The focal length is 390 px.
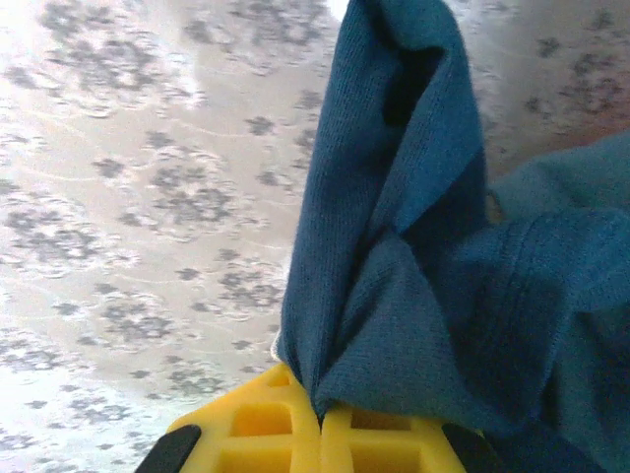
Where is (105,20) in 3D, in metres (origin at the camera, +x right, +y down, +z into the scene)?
(-0.095, -0.098, 0.172)

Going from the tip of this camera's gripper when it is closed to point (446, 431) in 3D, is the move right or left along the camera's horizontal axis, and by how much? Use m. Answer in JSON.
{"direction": "right", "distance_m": 0.020}

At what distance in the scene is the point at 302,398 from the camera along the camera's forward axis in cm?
7.3

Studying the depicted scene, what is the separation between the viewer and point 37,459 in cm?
35.6

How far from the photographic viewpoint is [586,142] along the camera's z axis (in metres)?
0.264

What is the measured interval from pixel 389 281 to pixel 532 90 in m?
0.220

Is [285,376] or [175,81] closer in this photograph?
[285,376]

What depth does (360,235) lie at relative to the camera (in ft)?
0.266

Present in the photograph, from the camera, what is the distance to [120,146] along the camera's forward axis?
0.206 metres

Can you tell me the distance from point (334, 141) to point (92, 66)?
0.163 metres

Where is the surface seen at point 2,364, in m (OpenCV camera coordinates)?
(-0.231, 0.093, 0.280)

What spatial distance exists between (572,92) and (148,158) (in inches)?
10.24

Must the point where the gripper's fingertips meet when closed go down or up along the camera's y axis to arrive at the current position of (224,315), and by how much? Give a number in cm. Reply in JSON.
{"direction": "down", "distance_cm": 2.5}

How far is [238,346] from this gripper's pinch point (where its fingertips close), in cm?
23.9

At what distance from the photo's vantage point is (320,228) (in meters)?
0.077

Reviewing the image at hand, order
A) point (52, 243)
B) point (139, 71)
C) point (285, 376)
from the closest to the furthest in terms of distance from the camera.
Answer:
point (285, 376), point (139, 71), point (52, 243)

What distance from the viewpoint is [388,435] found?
6.1cm

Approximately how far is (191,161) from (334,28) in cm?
10.4

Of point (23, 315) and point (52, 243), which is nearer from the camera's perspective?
point (52, 243)

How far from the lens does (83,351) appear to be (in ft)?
0.944

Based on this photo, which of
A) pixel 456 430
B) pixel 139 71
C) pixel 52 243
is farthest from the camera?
pixel 52 243

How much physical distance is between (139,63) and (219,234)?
0.107 meters

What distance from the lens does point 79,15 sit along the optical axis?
169 millimetres

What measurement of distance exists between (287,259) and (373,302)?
20.0cm

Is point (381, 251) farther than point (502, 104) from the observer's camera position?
No

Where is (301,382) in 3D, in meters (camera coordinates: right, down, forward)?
(-0.003, 0.030, 0.079)

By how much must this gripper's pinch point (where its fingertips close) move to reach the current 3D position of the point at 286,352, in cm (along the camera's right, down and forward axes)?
(-0.7, -1.3, -1.7)
